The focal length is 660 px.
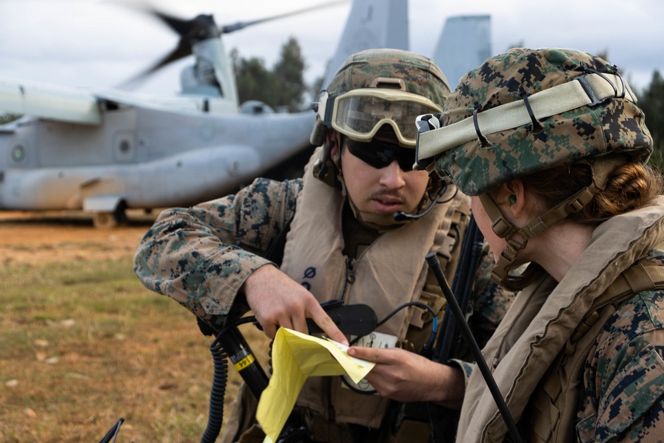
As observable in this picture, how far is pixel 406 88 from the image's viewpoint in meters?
2.62

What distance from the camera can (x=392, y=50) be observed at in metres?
2.89

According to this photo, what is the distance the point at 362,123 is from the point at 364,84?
0.68ft

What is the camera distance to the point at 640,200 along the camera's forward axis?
1.55 metres

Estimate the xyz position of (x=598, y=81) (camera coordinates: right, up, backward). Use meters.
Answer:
(0.60, 0.31, -1.47)

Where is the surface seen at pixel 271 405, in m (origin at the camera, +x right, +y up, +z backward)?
(-0.16, -0.49, -1.76)

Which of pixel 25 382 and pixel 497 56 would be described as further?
pixel 25 382

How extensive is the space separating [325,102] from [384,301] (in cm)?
88

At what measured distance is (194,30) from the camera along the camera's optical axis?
18859 millimetres

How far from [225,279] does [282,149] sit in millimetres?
13831

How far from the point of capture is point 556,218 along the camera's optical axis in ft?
4.94

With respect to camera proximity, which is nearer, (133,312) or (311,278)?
(311,278)

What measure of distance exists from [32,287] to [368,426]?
7.07m

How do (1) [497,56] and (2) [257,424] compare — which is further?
(2) [257,424]

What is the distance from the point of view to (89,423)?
4.25m

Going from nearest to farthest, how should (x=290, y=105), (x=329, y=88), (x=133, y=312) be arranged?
(x=329, y=88)
(x=133, y=312)
(x=290, y=105)

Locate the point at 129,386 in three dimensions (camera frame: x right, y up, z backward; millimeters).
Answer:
(-1513, -1232, -4918)

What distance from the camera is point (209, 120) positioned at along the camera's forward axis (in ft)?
53.2

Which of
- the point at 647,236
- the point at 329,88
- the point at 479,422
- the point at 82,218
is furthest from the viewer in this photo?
the point at 82,218

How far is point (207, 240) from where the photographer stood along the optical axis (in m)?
2.65

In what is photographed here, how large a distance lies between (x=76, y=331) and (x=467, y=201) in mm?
4768

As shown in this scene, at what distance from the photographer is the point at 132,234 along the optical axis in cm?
1527

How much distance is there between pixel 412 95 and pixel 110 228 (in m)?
15.2
